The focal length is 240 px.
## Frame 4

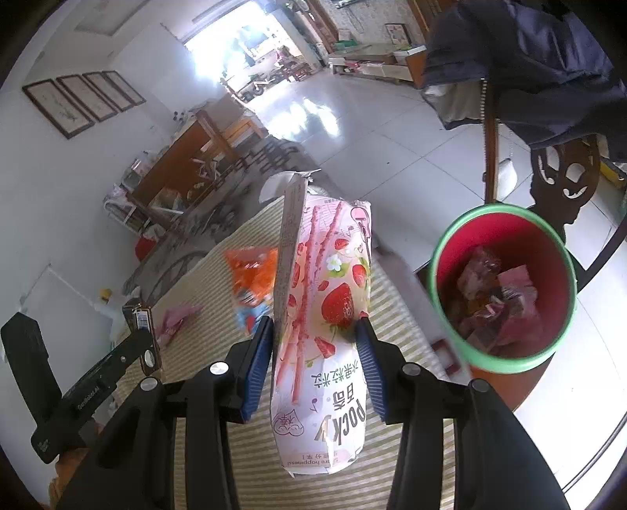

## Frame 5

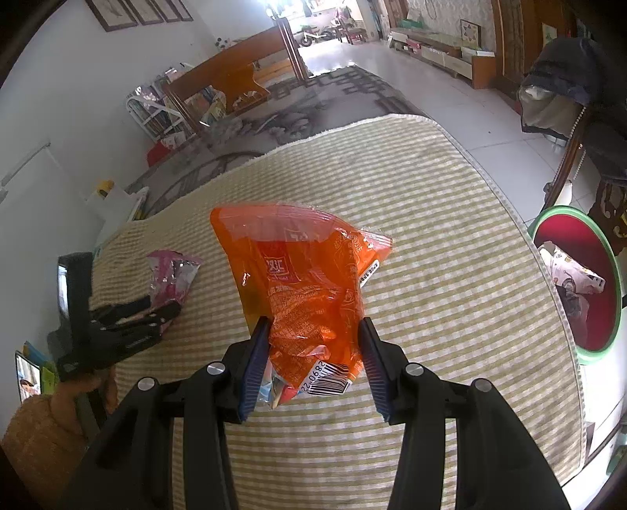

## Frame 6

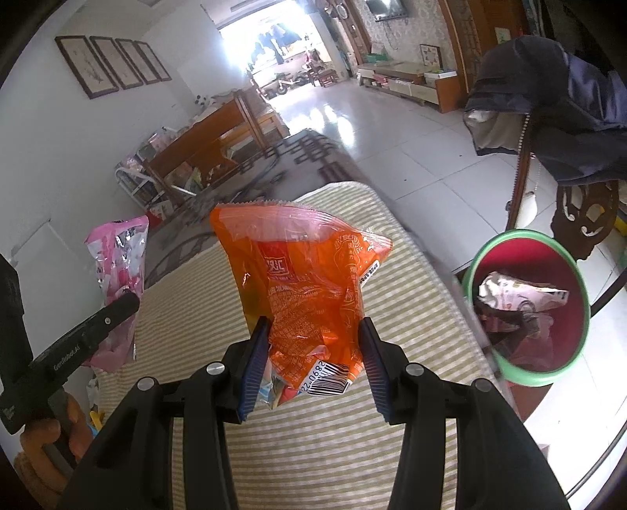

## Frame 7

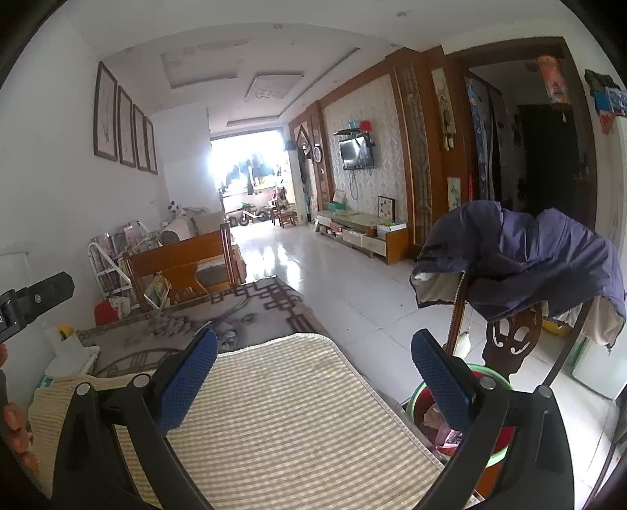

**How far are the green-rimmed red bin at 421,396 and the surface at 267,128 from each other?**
Approximately 568 centimeters.

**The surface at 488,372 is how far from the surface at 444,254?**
Approximately 32 centimeters.

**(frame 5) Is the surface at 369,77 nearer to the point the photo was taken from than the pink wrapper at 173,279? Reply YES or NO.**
NO.

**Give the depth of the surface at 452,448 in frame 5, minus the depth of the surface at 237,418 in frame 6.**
6 centimeters.

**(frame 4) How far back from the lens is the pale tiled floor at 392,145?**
Approximately 150 centimeters.

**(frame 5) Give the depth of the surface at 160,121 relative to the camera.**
Approximately 81 centimeters.

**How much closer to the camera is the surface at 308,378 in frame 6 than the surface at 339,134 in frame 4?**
180 centimeters.

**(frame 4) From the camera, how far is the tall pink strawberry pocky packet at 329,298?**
Approximately 12 centimeters.

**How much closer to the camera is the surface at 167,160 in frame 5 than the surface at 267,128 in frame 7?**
421 centimeters.

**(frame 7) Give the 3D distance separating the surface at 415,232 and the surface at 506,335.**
Approximately 223 centimeters.

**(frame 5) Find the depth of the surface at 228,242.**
Approximately 12 centimeters.

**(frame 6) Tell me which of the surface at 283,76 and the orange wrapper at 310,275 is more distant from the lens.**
The surface at 283,76.

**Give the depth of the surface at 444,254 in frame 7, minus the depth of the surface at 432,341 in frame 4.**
36 centimeters.

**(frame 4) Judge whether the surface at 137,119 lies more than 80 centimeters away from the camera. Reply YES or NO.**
YES.

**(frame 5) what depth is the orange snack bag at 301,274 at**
Approximately 12 centimeters.

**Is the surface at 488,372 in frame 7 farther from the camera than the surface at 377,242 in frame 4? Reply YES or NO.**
YES.

